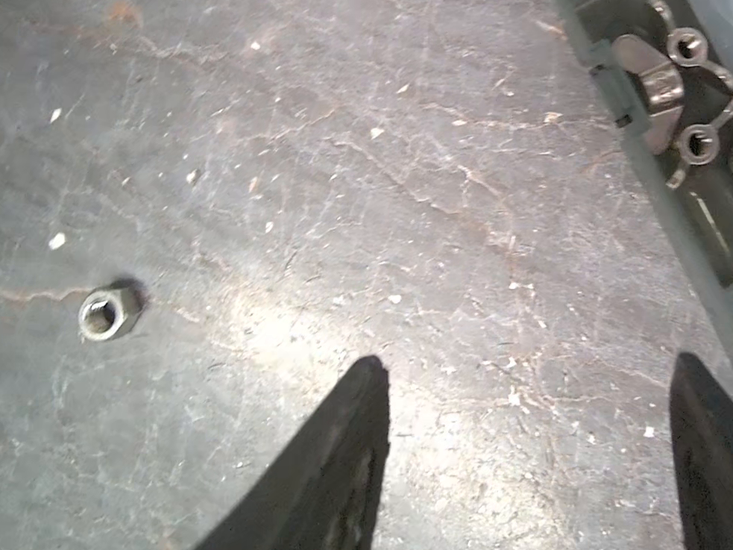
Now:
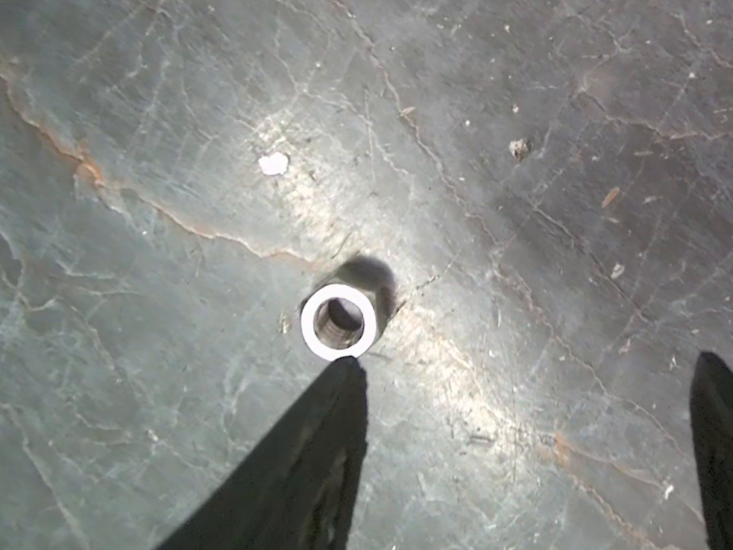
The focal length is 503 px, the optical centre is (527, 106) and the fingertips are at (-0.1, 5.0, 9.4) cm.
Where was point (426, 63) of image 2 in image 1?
[130, 150]
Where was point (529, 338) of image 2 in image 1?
[228, 288]
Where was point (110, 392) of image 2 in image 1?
out of view
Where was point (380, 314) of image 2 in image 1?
[129, 305]
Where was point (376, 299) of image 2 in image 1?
[123, 295]
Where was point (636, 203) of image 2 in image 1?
[268, 182]
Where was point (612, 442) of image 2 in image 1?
[296, 337]
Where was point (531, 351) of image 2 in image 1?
[231, 296]
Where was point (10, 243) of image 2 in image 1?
out of view
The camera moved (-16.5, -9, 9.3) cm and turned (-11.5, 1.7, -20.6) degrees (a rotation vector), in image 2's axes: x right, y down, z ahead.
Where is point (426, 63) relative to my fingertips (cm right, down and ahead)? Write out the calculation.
In image 1: (130, 150)
Lens distortion: small
With the camera's turn undone = (130, 150) rotated by (11.5, -1.7, 20.6) degrees = (121, -103)
Shift in x = 121 - 426 = -305 px
Pixels from centre = 121 - 527 = -406 px
Depth = (focal length × move right - pixels from centre × move ahead) / shift = (503 × (-16.5) - (-406) × 9.3) / (-305) = (-8299.5 - (-3775.8)) / (-305) = -4523.7 / (-305) = 14.8 cm
Right of the camera = (x - centre x) × depth / focal length = (426 - 527) × 14.8 / 503 = -3.0 cm
Down from the camera = (y - centre y) × depth / focal length = (63 - 106) × 14.8 / 503 = -1.3 cm
From the fingertips = (right, down, depth) - fingertips = (-3.0, -1.3, 14.8) - (-0.1, 5.0, 9.4) = (-2.9, -6.3, 5.4) cm
Between the fingers? no
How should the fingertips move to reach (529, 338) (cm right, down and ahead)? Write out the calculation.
In image 1: (228, 288)
Lens distortion: small
With the camera's turn undone = (228, 288) rotated by (11.5, -1.7, 20.6) degrees = (190, 69)
Shift in x = 190 - 529 = -339 px
Pixels from centre = 190 - 527 = -337 px
Depth = (focal length × move right - pixels from centre × move ahead) / shift = (503 × (-16.5) - (-337) × 9.3) / (-339) = (-8299.5 - (-3134.1)) / (-339) = -5165.4 / (-339) = 15.2 cm
Right of the camera ≈ 0.1 cm
Down from the camera ≈ 6.6 cm
From the fingertips = (right, down, depth) - fingertips = (0.1, 6.6, 15.2) - (-0.1, 5.0, 9.4) = (0.2, 1.6, 5.8) cm
Between the fingers? no
